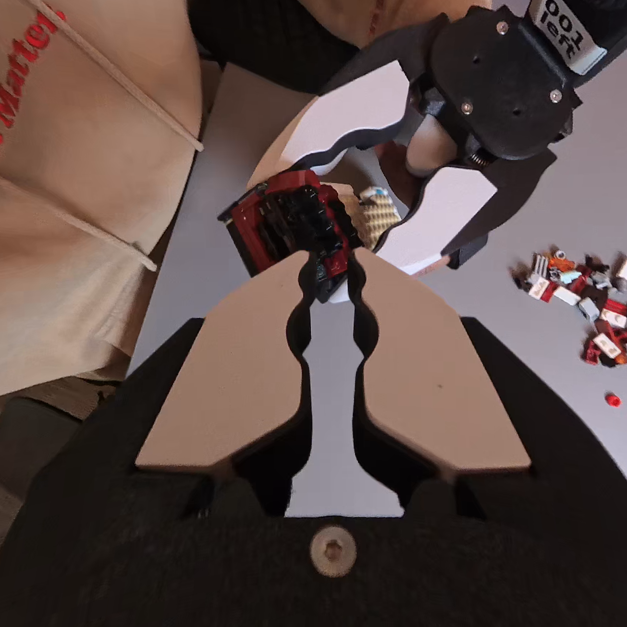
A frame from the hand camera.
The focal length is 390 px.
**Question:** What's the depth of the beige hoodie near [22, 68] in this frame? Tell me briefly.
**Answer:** 0.220 m or so.

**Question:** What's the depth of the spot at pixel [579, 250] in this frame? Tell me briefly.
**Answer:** 0.286 m or so.

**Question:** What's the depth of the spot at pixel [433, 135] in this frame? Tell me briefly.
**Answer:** 0.189 m or so.

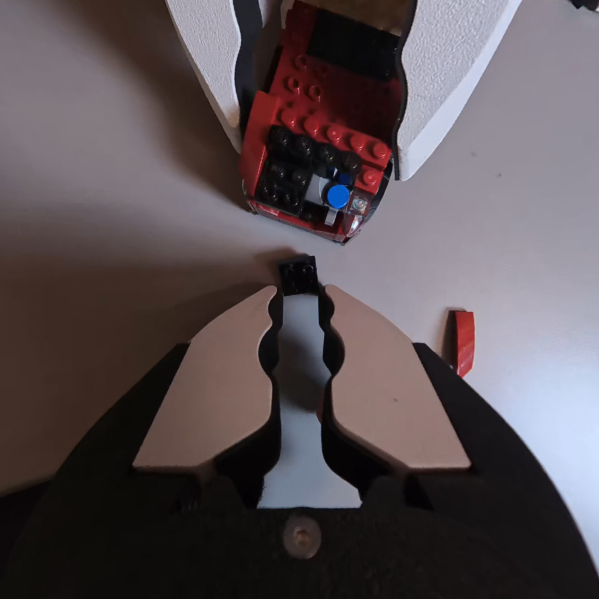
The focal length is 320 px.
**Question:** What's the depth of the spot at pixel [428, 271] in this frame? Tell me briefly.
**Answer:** 0.146 m or so.

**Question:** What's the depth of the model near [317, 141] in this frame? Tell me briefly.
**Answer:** 0.109 m or so.

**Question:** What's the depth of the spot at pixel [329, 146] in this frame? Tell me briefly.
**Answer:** 0.107 m or so.

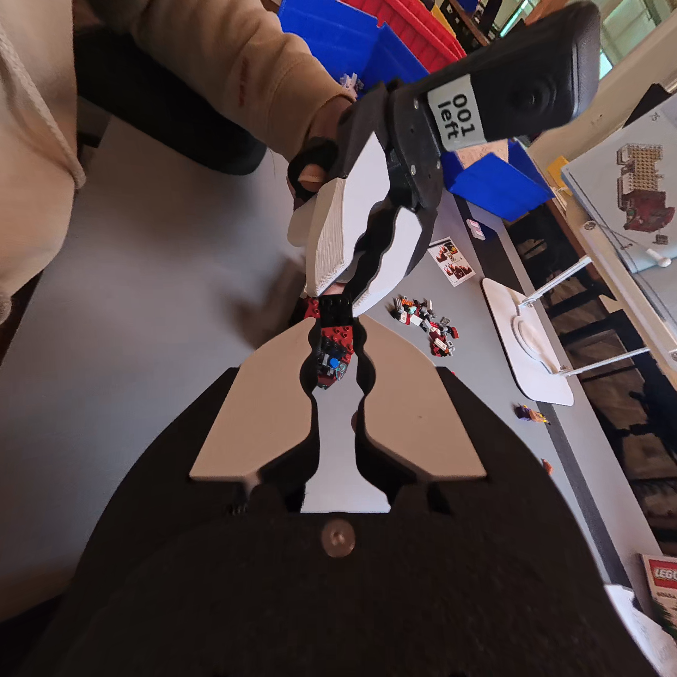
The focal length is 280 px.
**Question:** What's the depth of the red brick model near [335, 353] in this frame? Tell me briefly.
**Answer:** 0.230 m or so.

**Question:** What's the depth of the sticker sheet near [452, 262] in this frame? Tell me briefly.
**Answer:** 0.487 m or so.

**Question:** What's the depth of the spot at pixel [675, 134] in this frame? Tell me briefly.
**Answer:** 0.340 m or so.

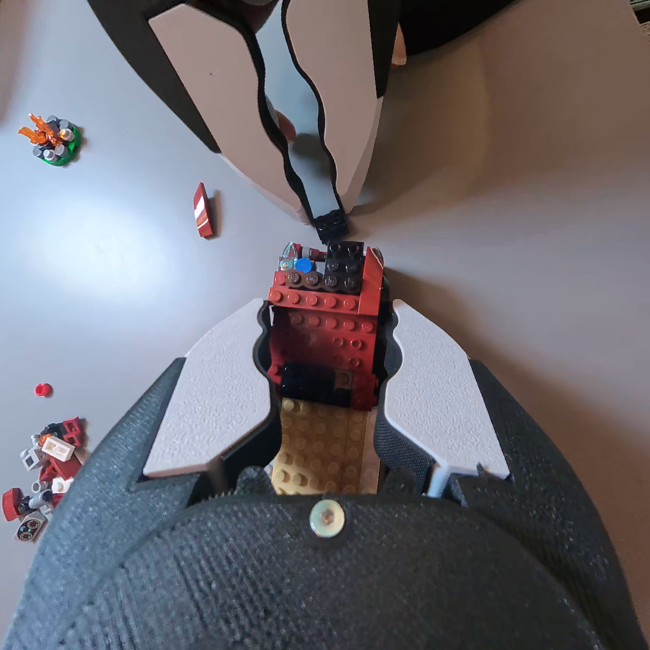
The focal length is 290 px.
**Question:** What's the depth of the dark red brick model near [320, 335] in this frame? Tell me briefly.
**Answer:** 0.129 m or so.

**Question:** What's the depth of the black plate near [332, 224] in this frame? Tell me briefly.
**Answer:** 0.154 m or so.

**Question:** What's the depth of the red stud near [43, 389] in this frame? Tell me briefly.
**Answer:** 0.182 m or so.

